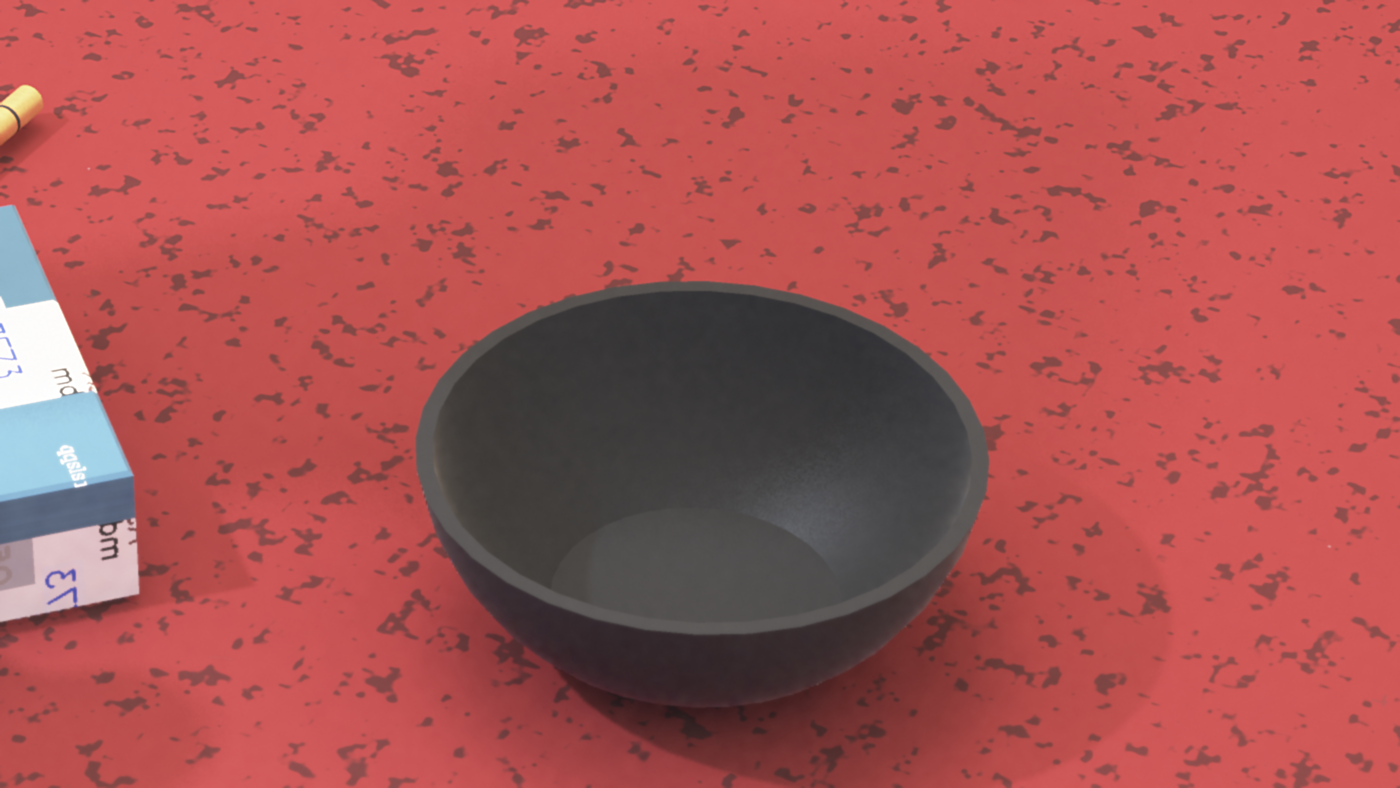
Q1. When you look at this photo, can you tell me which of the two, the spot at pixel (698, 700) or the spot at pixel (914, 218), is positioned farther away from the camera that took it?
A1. spot at pixel (914, 218)

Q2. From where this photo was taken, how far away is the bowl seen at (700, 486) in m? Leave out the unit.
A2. 0.868

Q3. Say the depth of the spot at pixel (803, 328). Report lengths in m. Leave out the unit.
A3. 0.862

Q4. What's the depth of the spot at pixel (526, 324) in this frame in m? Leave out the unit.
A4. 0.853

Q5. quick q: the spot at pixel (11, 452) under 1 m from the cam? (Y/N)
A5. Y

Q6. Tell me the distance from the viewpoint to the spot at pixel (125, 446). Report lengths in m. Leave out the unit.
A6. 0.882

